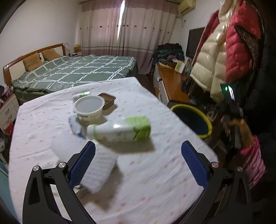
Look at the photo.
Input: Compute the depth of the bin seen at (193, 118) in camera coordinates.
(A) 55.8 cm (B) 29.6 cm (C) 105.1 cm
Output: A
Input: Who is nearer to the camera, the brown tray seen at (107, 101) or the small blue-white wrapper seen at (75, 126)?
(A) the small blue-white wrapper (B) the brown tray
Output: A
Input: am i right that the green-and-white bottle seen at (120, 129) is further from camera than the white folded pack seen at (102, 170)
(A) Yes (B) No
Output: A
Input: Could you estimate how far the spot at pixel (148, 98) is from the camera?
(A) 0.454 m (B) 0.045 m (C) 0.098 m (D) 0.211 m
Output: A
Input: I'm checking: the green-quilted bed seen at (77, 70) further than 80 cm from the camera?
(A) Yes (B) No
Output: A
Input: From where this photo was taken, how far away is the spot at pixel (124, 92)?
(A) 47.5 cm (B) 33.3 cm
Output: A
